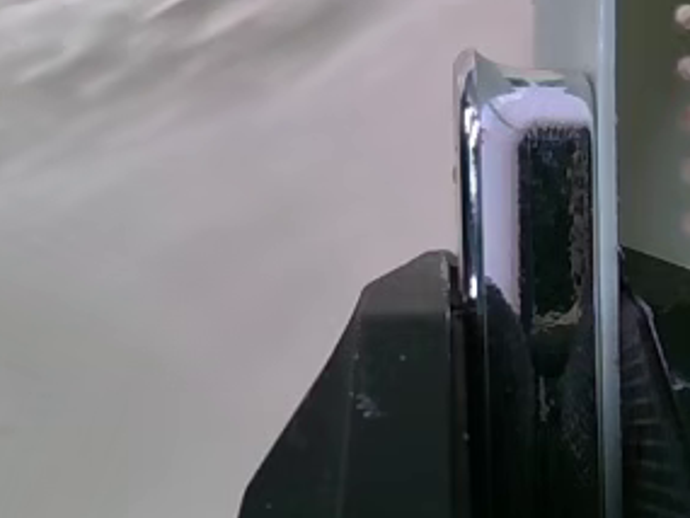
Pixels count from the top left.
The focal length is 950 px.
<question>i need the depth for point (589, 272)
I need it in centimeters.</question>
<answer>7.5 centimeters</answer>
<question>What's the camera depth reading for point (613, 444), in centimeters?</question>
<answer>7.4 centimeters</answer>
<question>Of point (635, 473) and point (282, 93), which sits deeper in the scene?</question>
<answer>point (282, 93)</answer>
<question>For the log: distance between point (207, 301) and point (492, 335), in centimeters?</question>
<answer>15.5 centimeters</answer>
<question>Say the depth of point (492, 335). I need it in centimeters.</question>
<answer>7.5 centimeters</answer>
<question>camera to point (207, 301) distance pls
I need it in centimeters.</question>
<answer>22.4 centimeters</answer>
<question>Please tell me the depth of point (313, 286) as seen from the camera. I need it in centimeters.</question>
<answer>22.4 centimeters</answer>
